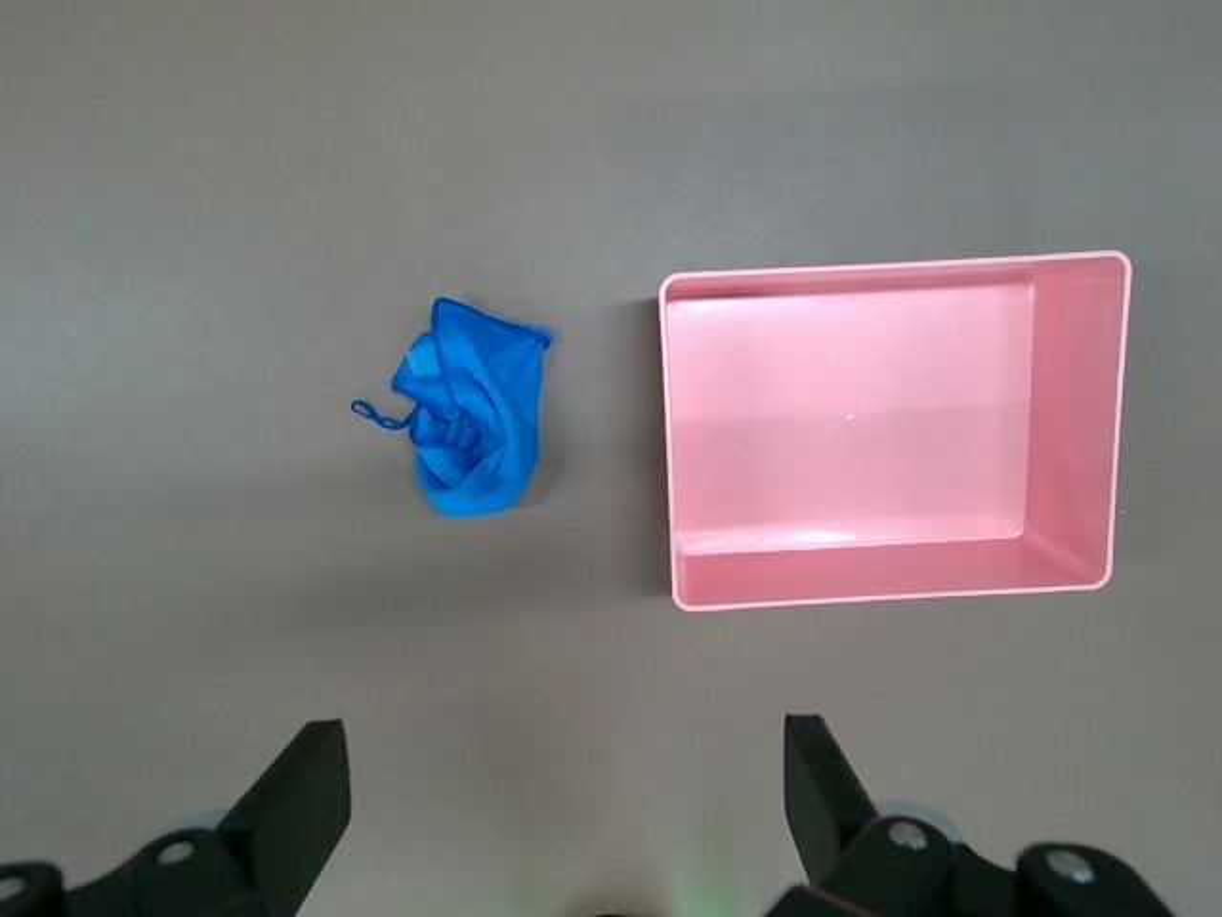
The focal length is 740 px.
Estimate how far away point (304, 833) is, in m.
0.129
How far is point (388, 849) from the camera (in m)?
0.690
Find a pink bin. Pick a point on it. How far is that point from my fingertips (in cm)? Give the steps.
Where the fingertips would meet: pixel (566, 730), depth ≈ 16.4 cm
Pink bin: pixel (892, 430), depth ≈ 61.5 cm
Forward = object depth - fingertip depth = 61.5 - 16.4 = 45.1 cm
Right of the fingertips ≈ 24.2 cm
Down from the fingertips ≈ -8.5 cm
Straight-line distance = √(forward² + right² + down²) = √(45.1² + 24.2² + (-8.5)²) = 51.9 cm
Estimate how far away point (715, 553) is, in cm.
63.7
